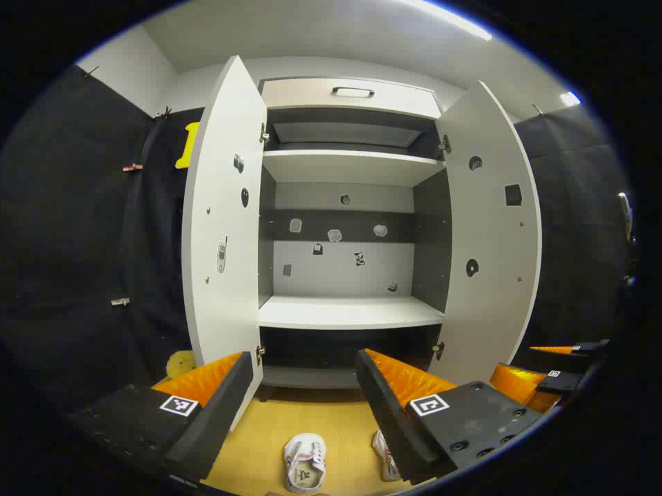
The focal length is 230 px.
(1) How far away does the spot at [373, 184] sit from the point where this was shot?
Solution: 75.3 centimetres.
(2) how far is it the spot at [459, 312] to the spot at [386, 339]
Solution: 38.2 centimetres.
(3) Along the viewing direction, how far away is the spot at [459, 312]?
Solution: 42.2 centimetres.
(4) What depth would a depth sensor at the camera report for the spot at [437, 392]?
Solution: 7.8 centimetres.
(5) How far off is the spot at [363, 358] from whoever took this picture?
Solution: 12.9 centimetres.
